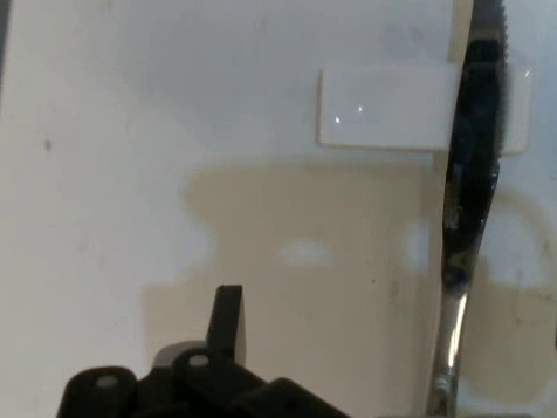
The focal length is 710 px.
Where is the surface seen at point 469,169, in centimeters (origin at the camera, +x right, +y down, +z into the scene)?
(6.9, -1.4, 25.7)

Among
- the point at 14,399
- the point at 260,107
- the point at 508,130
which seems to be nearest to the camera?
the point at 508,130

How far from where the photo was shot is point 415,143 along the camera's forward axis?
0.26m

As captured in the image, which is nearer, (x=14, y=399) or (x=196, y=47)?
(x=196, y=47)

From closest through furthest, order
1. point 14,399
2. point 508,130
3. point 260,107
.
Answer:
point 508,130 < point 260,107 < point 14,399

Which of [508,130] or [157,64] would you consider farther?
[157,64]

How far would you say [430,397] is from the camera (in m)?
0.28

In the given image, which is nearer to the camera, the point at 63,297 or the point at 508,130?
the point at 508,130

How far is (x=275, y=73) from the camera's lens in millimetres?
281

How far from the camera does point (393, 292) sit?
28.1 cm

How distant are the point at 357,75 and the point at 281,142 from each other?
0.136 ft

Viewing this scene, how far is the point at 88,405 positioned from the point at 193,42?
0.651ft

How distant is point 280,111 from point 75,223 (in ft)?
0.34

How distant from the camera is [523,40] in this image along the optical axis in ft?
0.85

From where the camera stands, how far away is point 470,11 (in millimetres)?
263

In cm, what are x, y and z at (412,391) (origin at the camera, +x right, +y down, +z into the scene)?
(5.3, 7.2, 28.4)

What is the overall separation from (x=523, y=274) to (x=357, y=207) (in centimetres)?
6.6

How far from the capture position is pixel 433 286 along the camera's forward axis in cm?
27.8

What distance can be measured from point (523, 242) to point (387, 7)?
4.04 inches

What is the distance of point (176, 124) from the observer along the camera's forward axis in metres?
0.29

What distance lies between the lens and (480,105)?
0.25 metres

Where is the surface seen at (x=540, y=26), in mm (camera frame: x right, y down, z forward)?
(95, -67, 258)
